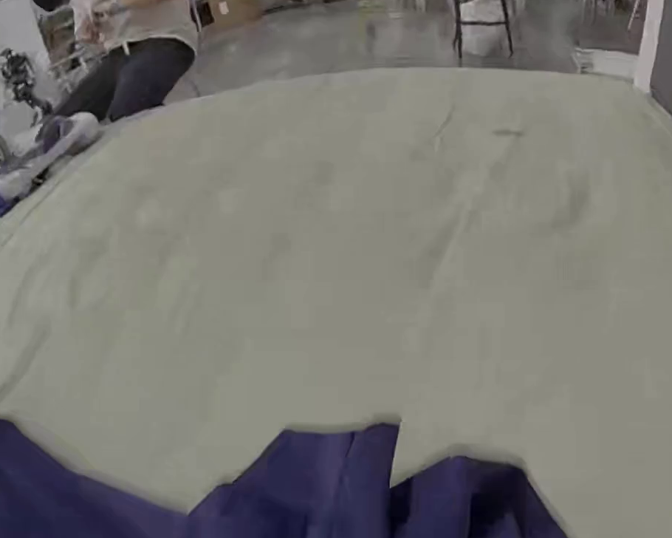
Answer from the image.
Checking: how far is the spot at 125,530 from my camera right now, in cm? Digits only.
19.8
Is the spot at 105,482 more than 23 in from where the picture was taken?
nope
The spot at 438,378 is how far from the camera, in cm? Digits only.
24.7
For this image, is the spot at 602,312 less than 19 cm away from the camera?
nope
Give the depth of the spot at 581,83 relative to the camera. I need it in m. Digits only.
0.621
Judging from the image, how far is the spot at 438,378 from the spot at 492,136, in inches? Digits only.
13.9
